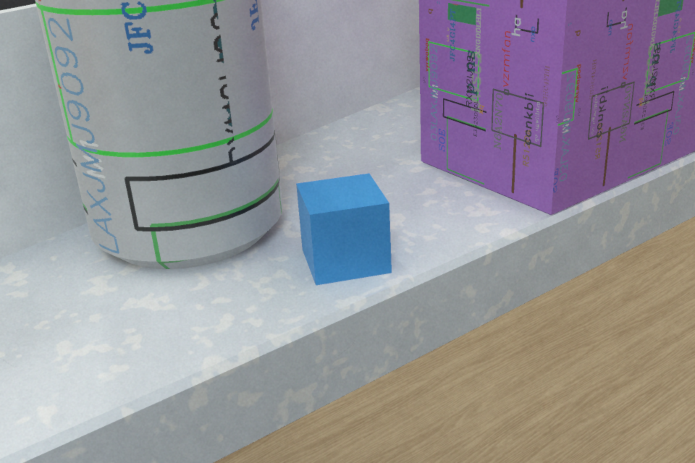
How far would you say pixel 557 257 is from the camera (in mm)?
263

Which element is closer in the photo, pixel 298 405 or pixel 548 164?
pixel 298 405

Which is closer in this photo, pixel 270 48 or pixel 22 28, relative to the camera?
pixel 22 28

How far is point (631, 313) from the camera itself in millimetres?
1725

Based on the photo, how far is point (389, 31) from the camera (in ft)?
1.20

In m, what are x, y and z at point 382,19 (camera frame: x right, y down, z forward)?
(0.016, -0.100, 0.360)

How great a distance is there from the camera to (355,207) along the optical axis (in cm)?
21.7

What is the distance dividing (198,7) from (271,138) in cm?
5.2

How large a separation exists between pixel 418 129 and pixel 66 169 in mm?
151

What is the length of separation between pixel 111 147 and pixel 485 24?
0.13 meters

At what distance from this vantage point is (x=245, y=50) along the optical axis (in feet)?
0.71

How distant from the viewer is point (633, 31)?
0.813 ft

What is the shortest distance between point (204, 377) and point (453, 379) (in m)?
1.41

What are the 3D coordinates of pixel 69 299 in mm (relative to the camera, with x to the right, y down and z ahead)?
(-82, 20, 225)

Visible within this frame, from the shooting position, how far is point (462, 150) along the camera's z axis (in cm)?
28.2

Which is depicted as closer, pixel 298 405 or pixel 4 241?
pixel 298 405

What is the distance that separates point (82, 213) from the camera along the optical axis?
0.883 ft
